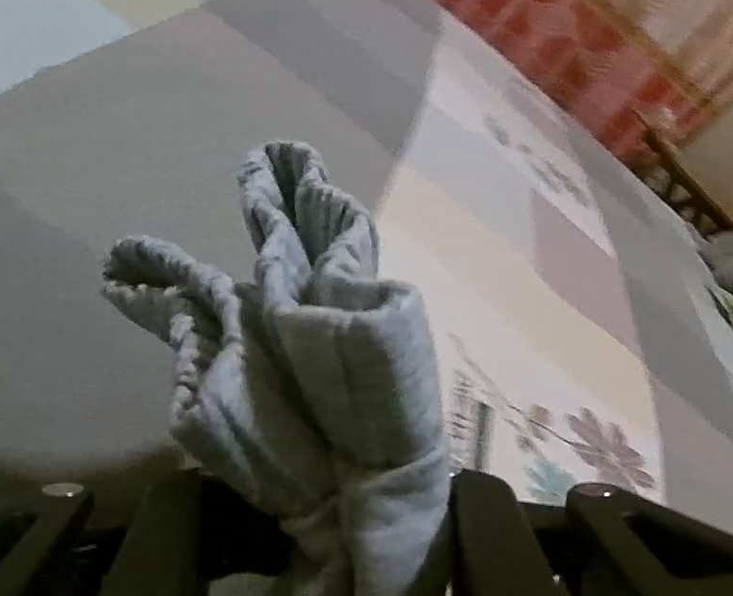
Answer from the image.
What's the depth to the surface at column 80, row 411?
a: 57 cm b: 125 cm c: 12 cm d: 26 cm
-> d
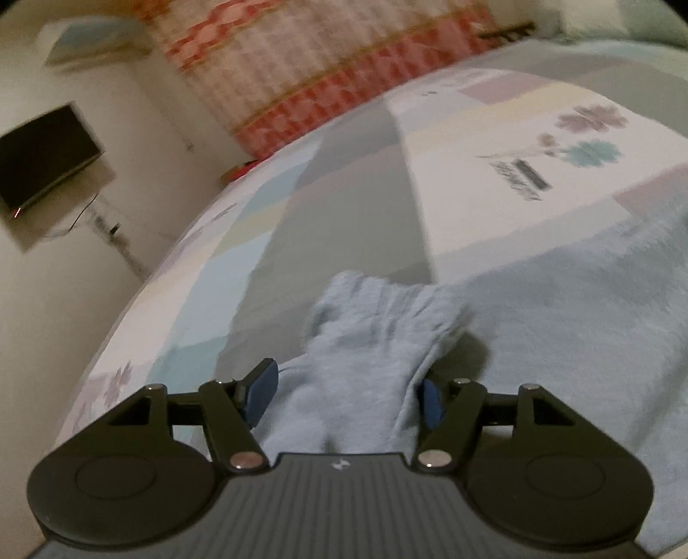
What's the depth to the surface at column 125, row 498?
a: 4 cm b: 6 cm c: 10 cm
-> a
